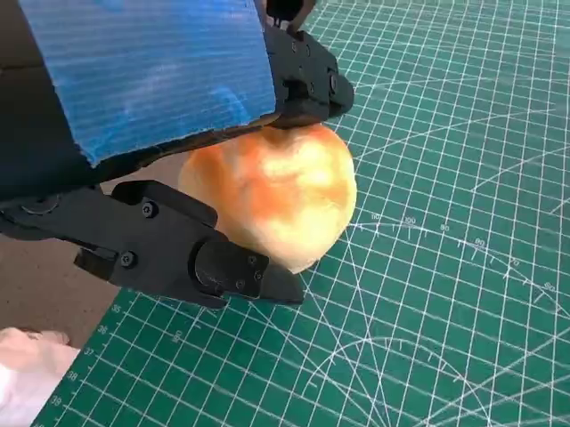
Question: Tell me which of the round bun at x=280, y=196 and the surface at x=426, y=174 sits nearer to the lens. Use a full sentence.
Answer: Weighing the round bun at x=280, y=196 against the surface at x=426, y=174 for camera distance, the nearer is the round bun at x=280, y=196.

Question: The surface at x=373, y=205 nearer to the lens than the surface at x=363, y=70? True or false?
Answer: true

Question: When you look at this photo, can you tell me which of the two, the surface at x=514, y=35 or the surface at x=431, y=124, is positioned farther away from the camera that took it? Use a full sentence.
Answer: Comparing the surface at x=431, y=124 and the surface at x=514, y=35, the more distant object is the surface at x=514, y=35.

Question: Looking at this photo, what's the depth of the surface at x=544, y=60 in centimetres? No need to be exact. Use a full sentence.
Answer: From the viewpoint of this photo, the surface at x=544, y=60 is 21 cm away.

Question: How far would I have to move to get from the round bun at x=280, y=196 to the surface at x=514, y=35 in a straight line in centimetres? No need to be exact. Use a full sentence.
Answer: The Euclidean distance from the round bun at x=280, y=196 to the surface at x=514, y=35 measures 21 cm.

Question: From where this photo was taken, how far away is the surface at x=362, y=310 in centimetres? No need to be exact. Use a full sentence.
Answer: The image puts the surface at x=362, y=310 at a depth of 14 cm.

